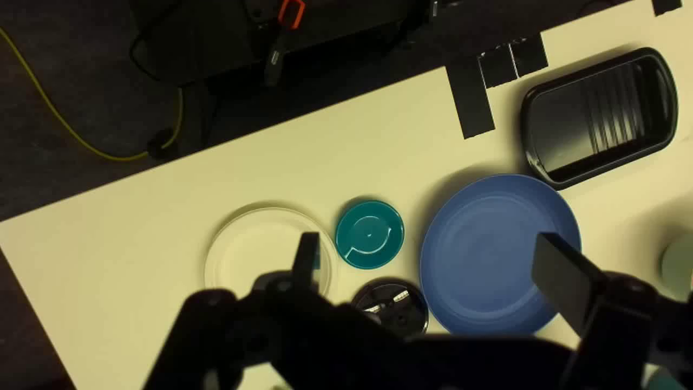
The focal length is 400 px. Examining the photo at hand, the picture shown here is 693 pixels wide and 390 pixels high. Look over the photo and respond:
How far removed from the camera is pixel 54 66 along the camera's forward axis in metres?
1.172

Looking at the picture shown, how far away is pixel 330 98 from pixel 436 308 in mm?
871

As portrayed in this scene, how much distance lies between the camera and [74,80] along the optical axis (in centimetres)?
118.4

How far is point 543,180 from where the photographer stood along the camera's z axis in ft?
1.891

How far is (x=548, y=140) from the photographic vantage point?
1.930 feet

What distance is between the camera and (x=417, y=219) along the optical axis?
572mm

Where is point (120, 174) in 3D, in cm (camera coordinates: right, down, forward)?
(-71.0, -7.0, 123.7)

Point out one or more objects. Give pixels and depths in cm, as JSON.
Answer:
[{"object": "bowl", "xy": [677, 267], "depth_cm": 61.1}]

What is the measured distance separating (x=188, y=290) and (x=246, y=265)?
0.268ft

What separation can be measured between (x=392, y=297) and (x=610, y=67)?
1.509ft

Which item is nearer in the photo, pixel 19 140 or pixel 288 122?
pixel 288 122

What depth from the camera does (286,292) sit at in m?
0.112

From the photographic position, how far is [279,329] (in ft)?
0.371

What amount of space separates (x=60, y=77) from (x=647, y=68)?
1.434 meters

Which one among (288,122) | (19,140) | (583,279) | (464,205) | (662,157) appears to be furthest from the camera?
(19,140)

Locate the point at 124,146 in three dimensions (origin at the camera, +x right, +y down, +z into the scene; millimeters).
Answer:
(-691, -156, 1227)

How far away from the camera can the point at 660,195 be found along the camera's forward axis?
0.640 meters

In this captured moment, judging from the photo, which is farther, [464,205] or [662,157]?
[662,157]
